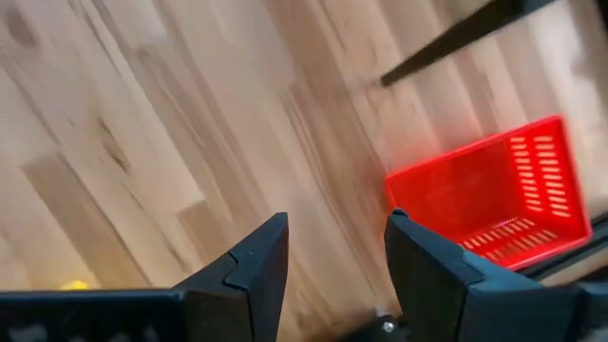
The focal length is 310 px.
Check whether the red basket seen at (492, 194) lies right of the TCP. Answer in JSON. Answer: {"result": true}
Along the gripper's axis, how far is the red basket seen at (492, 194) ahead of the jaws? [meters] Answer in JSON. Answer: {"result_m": 0.187}
